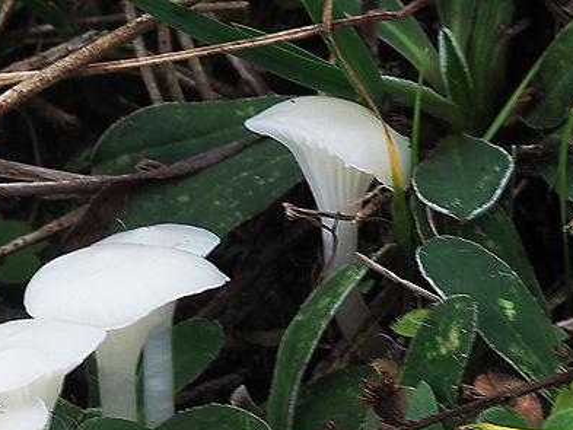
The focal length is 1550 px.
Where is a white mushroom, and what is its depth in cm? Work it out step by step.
Pixel: (337, 169)
Endpoints: (322, 96), (360, 324)
Apparent span = sqrt((360 - 322)^2 + (324 - 96)^2) = 231 px
True span ≈ 3.1 cm
Depth = focal length * true span / apparent span = 1550 * 3.1 / 231 = 20.8 cm
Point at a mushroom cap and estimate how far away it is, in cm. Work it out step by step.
Pixel: (115, 283)
Endpoints: (24, 296), (226, 276)
Apparent span = sqrt((226 - 24)^2 + (296 - 276)^2) = 203 px
True span ≈ 2.5 cm
Depth = focal length * true span / apparent span = 1550 * 2.5 / 203 = 19.1 cm
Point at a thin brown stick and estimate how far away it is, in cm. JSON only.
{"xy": [500, 398], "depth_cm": 18.8}
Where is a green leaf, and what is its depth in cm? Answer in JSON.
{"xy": [301, 357], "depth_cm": 20.6}
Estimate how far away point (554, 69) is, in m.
0.226
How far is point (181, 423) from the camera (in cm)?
20.6
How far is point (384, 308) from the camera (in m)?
0.225
